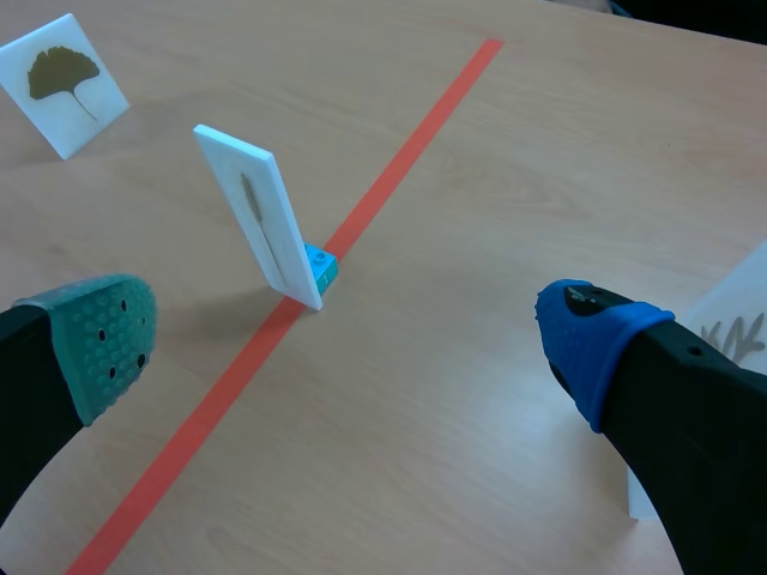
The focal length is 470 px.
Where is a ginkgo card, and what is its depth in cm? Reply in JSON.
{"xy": [66, 82], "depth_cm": 42.8}
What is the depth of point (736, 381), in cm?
6.4
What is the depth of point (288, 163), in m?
0.438
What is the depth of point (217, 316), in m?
0.357
